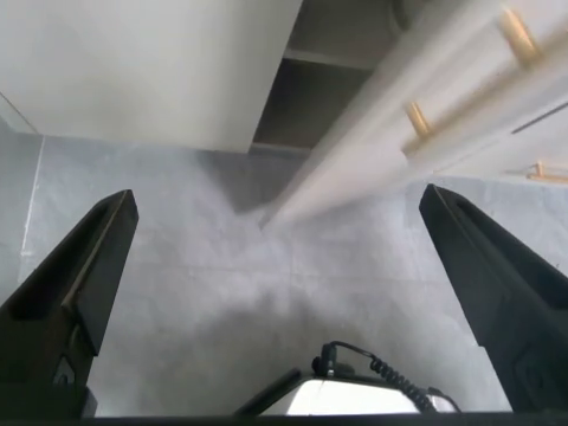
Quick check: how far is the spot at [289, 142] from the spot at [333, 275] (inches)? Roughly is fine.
Approximately 12 inches.
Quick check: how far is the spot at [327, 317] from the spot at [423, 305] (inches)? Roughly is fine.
Approximately 9 inches.
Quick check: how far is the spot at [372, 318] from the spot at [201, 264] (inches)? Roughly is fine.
Approximately 16 inches.
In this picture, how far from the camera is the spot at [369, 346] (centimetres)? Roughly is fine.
That's 86 centimetres.
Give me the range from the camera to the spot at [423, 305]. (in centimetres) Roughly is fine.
The camera is 91 centimetres from the spot at [423, 305].
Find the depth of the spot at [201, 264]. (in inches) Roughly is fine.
Estimated at 32 inches.
